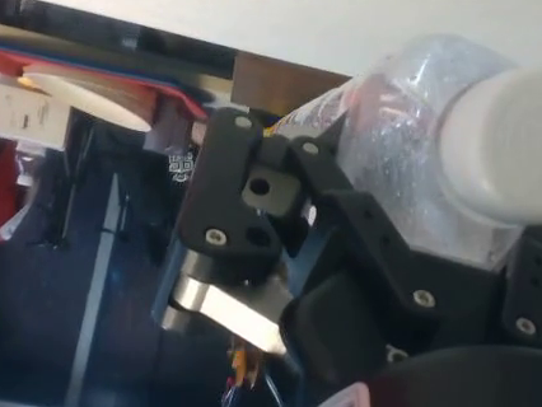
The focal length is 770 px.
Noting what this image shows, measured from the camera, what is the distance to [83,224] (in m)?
4.434

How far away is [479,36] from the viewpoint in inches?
20.15

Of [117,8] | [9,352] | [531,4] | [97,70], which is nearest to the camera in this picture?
[531,4]

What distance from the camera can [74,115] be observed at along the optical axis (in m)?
1.562

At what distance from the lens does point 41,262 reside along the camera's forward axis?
4.424 meters

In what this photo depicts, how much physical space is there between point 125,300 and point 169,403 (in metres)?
0.649

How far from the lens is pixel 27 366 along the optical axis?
14.480 ft

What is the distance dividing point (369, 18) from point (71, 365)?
4.216 meters

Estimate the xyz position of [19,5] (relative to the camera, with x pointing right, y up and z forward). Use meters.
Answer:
(-0.462, 0.364, 1.487)

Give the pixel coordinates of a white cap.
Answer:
[523,149]

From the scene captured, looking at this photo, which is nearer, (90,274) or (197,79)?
(197,79)

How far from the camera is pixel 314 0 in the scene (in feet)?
1.690

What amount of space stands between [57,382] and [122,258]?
787 mm

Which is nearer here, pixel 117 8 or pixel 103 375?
pixel 117 8

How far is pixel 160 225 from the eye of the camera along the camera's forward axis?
6.728 ft

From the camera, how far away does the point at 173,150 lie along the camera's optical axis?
1.418 meters

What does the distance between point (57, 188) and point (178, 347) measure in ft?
3.662

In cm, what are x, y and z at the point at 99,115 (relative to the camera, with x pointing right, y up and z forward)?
(-31.2, 16.1, 144.9)
